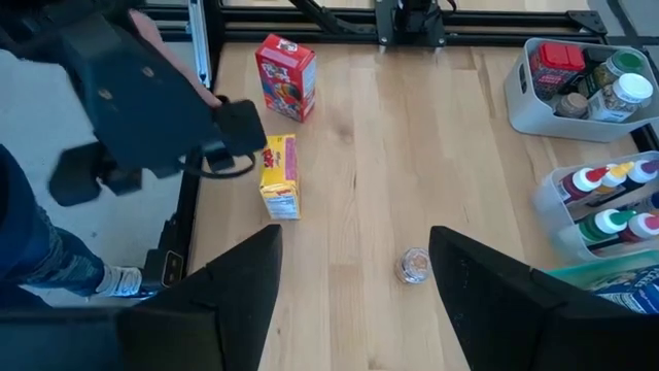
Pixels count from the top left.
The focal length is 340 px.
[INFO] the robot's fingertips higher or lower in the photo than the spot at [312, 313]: higher
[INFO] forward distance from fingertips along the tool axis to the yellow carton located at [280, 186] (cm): 25.5
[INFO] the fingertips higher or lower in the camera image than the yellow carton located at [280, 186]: lower
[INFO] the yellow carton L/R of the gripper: left
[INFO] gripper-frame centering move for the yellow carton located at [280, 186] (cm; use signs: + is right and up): -6.4, -7.9
